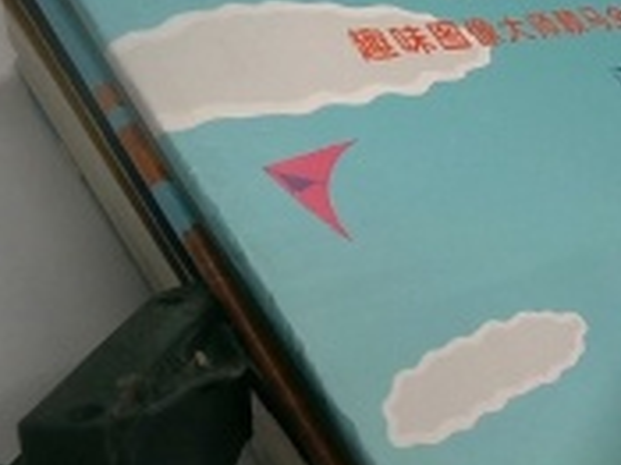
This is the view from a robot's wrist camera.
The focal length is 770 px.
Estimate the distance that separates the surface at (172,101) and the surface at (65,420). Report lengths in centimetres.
Approximately 3.8 centimetres
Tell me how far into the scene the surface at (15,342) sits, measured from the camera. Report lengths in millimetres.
Approximately 124 millimetres
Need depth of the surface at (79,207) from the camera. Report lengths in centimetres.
Approximately 14.4 centimetres
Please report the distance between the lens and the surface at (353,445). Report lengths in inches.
Approximately 2.9 inches
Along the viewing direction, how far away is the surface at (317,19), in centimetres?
Approximately 10.4 centimetres
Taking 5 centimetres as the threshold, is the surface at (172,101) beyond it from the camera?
Yes
